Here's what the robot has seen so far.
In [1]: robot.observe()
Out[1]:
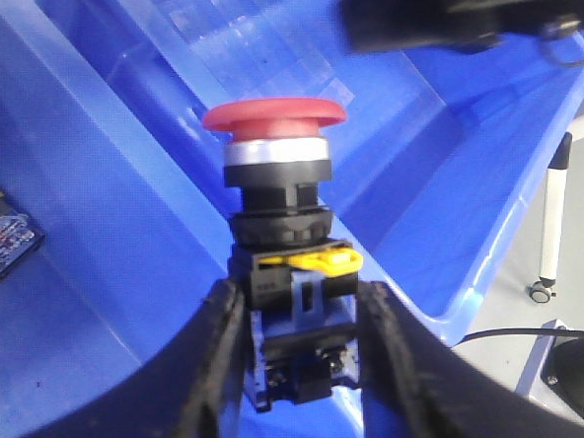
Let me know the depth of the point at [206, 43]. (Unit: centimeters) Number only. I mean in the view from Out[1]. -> 45.5
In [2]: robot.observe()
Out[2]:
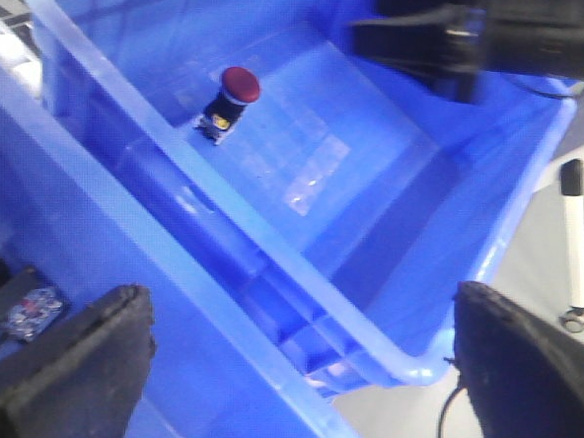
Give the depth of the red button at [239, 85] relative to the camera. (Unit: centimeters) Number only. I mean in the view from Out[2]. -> 43.2
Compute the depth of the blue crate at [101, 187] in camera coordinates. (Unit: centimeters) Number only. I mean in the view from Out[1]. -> 22.4
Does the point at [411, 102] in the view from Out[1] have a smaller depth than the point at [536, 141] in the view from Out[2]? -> No
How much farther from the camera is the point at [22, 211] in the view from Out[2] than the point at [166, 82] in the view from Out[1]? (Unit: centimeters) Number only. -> 6.3
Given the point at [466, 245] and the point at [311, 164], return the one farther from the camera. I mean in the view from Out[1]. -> point at [466, 245]
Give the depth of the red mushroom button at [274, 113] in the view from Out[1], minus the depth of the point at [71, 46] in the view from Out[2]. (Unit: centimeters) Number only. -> -16.0
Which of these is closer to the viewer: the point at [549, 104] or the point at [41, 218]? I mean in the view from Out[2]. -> point at [41, 218]
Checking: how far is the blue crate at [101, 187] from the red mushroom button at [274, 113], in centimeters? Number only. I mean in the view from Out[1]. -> 14.2
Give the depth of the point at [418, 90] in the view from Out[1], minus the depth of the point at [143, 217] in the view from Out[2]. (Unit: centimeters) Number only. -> 36.7
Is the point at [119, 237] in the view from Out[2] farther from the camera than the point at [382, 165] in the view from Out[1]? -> No
